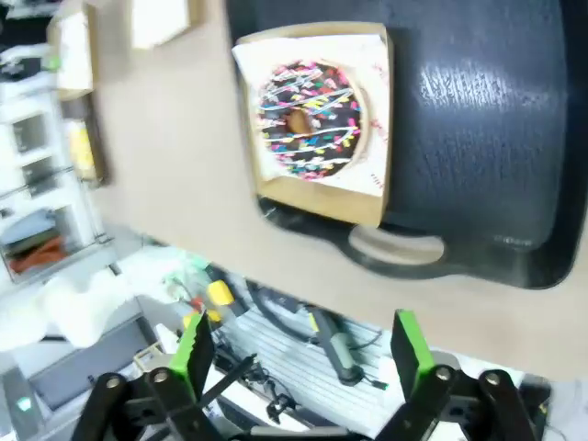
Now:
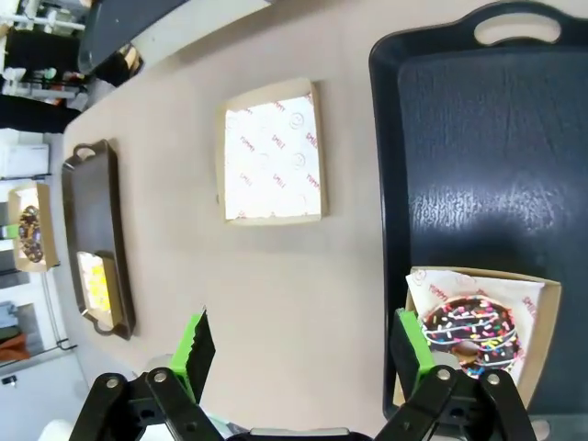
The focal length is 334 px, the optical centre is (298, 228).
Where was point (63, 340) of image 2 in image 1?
[101, 235]
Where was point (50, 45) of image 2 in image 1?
out of view
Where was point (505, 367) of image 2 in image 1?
[341, 137]
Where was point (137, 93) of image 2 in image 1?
out of view
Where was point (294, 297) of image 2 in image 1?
[195, 104]
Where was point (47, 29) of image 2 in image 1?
out of view
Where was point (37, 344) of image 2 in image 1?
[76, 242]
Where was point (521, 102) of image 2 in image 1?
out of view
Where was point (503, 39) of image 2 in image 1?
out of view
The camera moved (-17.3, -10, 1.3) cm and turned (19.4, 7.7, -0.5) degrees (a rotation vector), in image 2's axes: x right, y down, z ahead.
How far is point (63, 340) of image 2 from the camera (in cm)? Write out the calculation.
Match in image 1: (101, 235)
Lens distortion: too large to triangulate
Estimated depth ≈ 313.8 cm
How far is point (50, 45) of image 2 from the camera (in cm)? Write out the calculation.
Match in image 1: out of view, so can't triangulate
Estimated depth ≈ 145.8 cm
